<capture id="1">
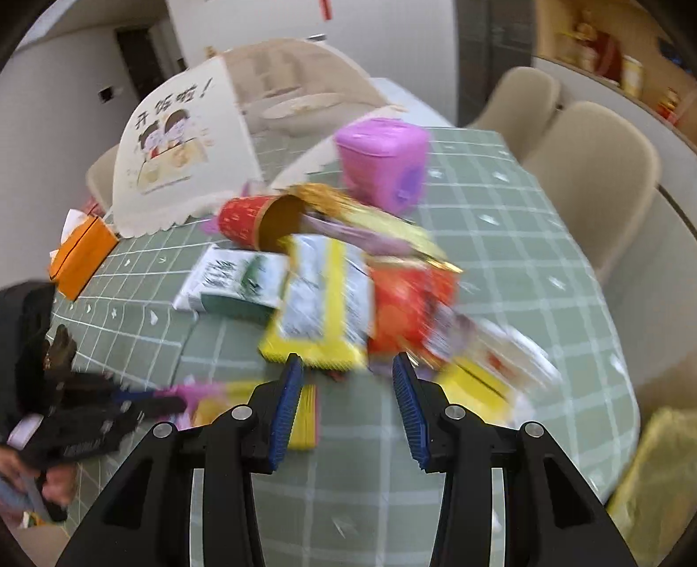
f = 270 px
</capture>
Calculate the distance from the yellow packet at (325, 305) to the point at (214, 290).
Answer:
~11.4 cm
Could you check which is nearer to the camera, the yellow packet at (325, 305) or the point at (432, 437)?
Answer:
The point at (432, 437) is closer.
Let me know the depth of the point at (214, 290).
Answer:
The camera is 22.7 cm from the point at (214, 290).
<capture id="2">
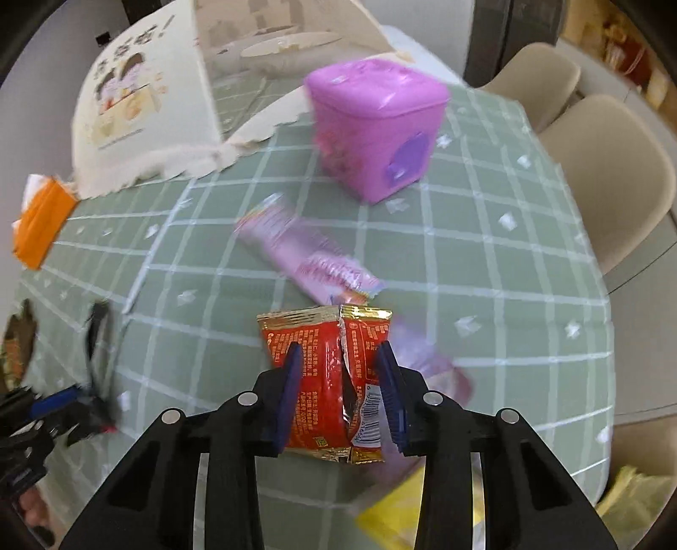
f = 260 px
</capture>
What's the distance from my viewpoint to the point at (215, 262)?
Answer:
Around 18.4 cm.
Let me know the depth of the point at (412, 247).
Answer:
Roughly 17.7 cm from the viewpoint.
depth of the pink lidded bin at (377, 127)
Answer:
The camera is 12.6 cm from the pink lidded bin at (377, 127).
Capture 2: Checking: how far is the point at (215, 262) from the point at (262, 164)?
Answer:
10.8 cm
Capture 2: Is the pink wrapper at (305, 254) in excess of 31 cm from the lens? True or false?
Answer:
false
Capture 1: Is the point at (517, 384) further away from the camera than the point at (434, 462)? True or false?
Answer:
true
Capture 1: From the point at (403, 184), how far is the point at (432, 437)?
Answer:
My estimate is 24.2 cm.
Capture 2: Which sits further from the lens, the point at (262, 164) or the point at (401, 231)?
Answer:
The point at (262, 164), by depth.
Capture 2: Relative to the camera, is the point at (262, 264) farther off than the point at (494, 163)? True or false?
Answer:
false
